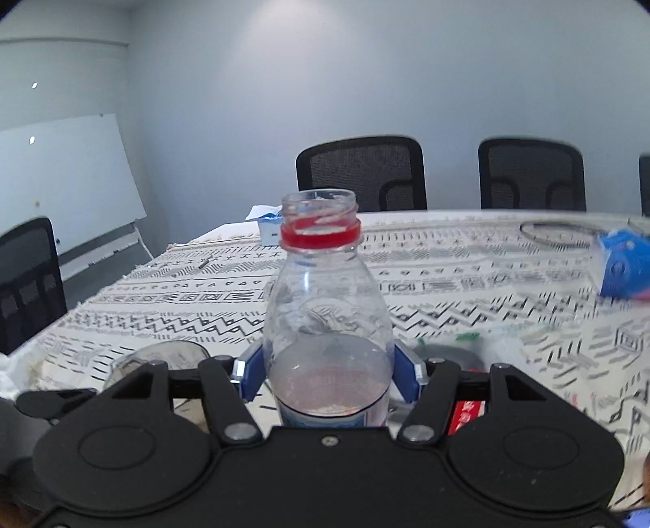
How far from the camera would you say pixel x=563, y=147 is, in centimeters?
80.4 cm.
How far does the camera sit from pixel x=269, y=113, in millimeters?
1605 mm.
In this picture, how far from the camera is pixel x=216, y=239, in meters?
0.858 m.
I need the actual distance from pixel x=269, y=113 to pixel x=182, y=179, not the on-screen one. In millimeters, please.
799 mm.
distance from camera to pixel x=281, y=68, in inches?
58.4 in.
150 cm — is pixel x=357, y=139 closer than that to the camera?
Yes.
